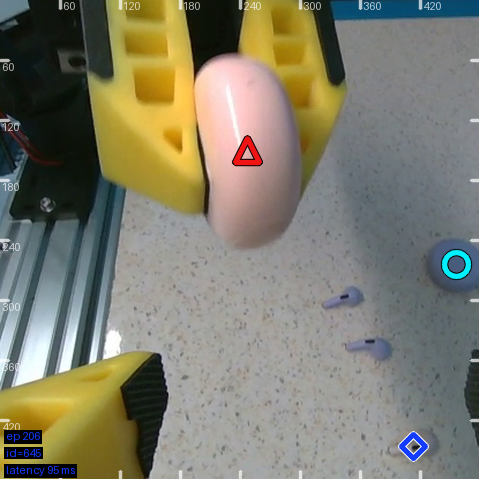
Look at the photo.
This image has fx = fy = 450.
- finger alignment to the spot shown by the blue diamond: Right 2.8in and down 8.4in.
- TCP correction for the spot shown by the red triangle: Left 0.6in and up 1.5in.
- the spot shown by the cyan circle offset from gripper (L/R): Right 4.9in.
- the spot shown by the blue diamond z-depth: 12.2in.
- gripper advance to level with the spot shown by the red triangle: 1.0in.
